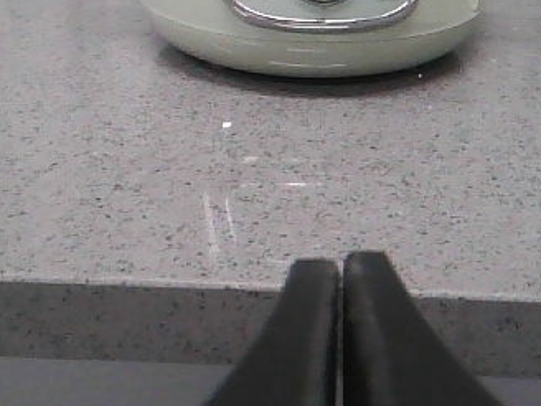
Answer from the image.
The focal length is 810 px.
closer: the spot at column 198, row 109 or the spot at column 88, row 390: spot at column 88, row 390
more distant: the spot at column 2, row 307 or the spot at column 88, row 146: spot at column 88, row 146
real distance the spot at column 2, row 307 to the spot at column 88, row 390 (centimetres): 5.4
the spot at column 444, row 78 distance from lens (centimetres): 53.5
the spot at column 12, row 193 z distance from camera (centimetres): 40.1
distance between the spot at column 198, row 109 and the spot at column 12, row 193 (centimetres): 12.7
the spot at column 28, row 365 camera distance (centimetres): 36.7
